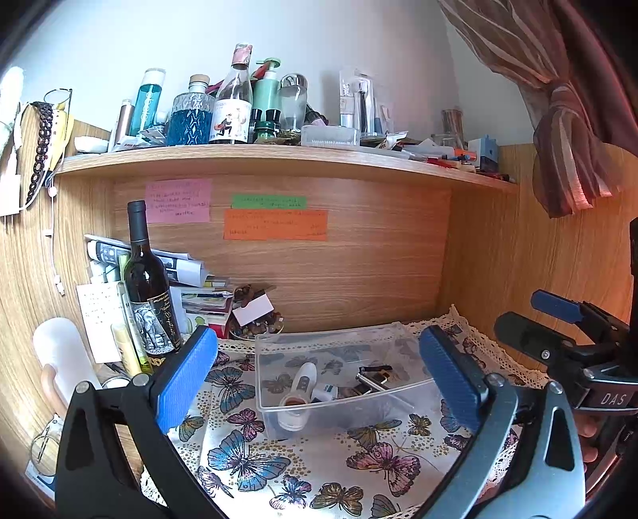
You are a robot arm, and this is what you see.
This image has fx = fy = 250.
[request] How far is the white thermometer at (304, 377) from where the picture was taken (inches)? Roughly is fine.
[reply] Its depth is about 14in.
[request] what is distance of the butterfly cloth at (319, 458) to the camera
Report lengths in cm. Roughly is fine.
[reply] The camera is 22cm from the butterfly cloth at (319, 458).
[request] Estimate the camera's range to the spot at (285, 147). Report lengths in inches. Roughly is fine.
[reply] That's 9in.
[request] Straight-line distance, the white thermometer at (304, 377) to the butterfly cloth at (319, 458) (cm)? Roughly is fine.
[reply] My estimate is 14cm.
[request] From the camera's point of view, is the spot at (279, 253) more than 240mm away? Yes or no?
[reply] Yes
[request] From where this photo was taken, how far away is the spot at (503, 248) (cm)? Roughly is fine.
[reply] Somewhere near 38cm.
